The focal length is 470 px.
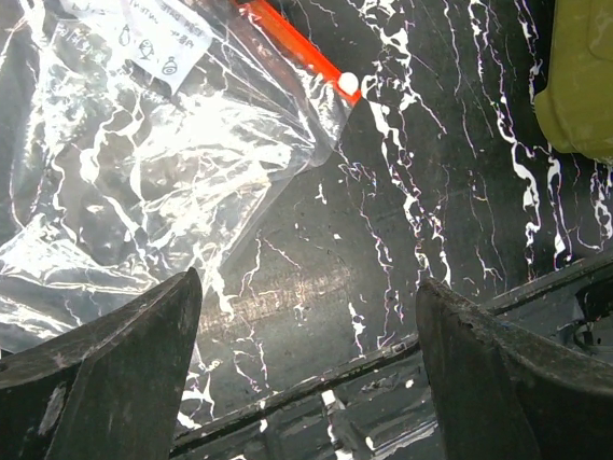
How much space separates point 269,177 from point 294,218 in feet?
0.12

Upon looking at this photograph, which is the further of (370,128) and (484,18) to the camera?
(484,18)

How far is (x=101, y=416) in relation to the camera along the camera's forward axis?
0.08 metres

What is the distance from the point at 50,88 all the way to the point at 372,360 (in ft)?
0.97

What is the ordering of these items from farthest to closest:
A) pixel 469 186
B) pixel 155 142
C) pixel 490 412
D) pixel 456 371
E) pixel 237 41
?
pixel 469 186, pixel 237 41, pixel 155 142, pixel 456 371, pixel 490 412

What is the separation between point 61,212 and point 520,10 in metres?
0.44

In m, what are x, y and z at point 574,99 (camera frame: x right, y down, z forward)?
(0.237, -0.115, 0.404)

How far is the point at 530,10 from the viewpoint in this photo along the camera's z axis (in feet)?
1.48

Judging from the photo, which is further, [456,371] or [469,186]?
[469,186]

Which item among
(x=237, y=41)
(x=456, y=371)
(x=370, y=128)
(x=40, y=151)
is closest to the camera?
(x=456, y=371)

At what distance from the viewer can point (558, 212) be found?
1.513ft

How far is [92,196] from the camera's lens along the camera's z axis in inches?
11.35

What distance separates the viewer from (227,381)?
0.32m

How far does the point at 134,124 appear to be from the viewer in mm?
299

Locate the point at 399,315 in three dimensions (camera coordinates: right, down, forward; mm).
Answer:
(76, 70, 382)

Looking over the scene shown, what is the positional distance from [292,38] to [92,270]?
0.676 ft

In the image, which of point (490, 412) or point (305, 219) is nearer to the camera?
point (490, 412)

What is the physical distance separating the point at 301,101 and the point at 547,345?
0.29 m

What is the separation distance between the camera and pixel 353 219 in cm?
36.5

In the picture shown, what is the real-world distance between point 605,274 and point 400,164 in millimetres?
285

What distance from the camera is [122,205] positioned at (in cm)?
29.6

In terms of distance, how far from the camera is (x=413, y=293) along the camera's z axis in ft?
1.27

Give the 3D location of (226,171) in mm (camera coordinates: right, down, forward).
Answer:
(-55, -40, 324)
